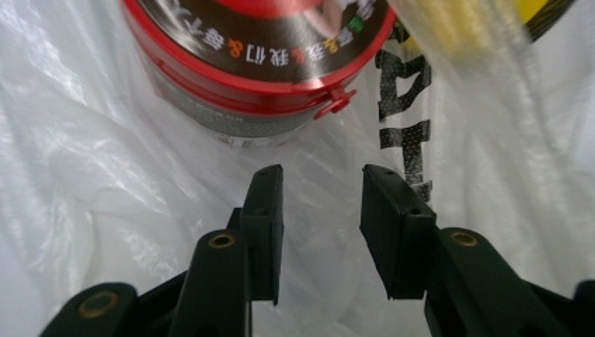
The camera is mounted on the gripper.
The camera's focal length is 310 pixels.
The photo places the point at (111, 128) at a depth of 12.0 cm.
The camera depth at the point at (226, 90) is 6.2 cm.
Measured from the camera, the farther of the point at (233, 127) and the can located at (258, 63) is the point at (233, 127).
The segment joining the can located at (258, 63) and the point at (395, 61) has a length of 11.9 cm.
Of the two, the point at (260, 155) and the point at (528, 87), the one nearest the camera is the point at (260, 155).
The estimated depth of the point at (80, 230) from the camera is 11.4 cm.
